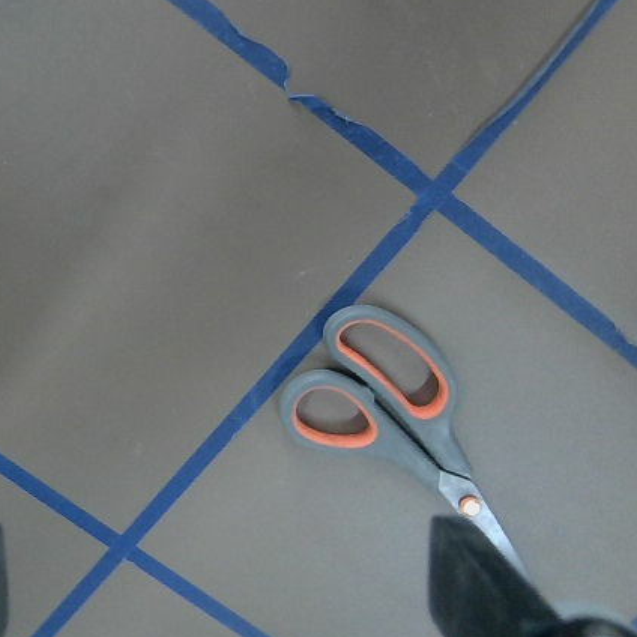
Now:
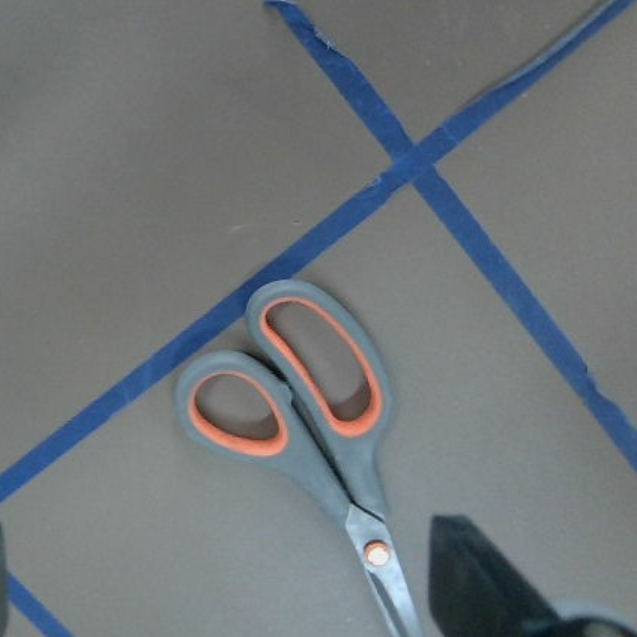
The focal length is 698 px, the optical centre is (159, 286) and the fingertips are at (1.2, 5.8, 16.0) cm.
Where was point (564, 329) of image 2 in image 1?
[588, 298]
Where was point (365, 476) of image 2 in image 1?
[448, 447]
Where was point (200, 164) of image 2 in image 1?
[263, 231]
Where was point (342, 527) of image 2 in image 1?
[437, 490]
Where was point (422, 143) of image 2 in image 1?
[439, 177]
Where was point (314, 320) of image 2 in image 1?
[380, 333]
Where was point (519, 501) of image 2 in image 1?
[581, 441]
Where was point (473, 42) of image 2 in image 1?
[464, 92]
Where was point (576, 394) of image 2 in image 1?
[610, 348]
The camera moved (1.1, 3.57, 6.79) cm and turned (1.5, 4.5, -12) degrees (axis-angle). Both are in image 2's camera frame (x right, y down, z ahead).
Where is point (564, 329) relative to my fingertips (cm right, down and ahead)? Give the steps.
Match in image 1: (588, 298)
Lens distortion: small
With the camera's turn undone = (588, 298) rotated by (-1.5, -4.5, 12) degrees = (504, 395)
Parallax in y = 395 − 329 = 66 px
Pixels from centre = 395 − 286 = 109 px
Depth = (focal length × move down − pixels from centre × move ahead) ÷ parallax = (698 × 3.57 − 109 × 6.79) ÷ 66 = (2491.86 − 740.11) ÷ 66 = 1751.75 ÷ 66 = 26.5 cm
Right of the camera = (x − centre x) × depth ÷ focal length = (564 − 159) × 26.5 ÷ 698 = 15.4 cm
Down from the camera = (y − centre y) × depth ÷ focal length = (329 − 286) × 26.5 ÷ 698 = 1.6 cm
From the fingertips = (right, down, depth) − fingertips = (15.4, 1.6, 26.5) − (1.2, 5.8, 16.0) = (14.2, -4.2, 10.5) cm
Is that point where the fingertips would close? no
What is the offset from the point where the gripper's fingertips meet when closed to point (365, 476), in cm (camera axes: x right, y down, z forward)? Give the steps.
Match in image 1: (448, 447)
Lens distortion: small
With the camera's turn undone = (448, 447) rotated by (-1.5, -4.5, 12) degrees = (348, 512)
Parallax in y = 512 − 476 = 36 px
Pixels from centre = 512 − 286 = 226 px
Depth = (focal length × move down − pixels from centre × move ahead) ÷ parallax = (698 × 3.57 − 226 × 6.79) ÷ 36 = (2491.86 − 1534.54) ÷ 36 = 957.32 ÷ 36 = 26.6 cm
Right of the camera = (x − centre x) × depth ÷ focal length = (365 − 159) × 26.6 ÷ 698 = 7.9 cm
Down from the camera = (y − centre y) × depth ÷ focal length = (476 − 286) × 26.6 ÷ 698 = 7.2 cm
From the fingertips = (right, down, depth) − fingertips = (7.9, 7.2, 26.6) − (1.2, 5.8, 16.0) = (6.7, 1.4, 10.6) cm
Is that point where the fingertips would close? no
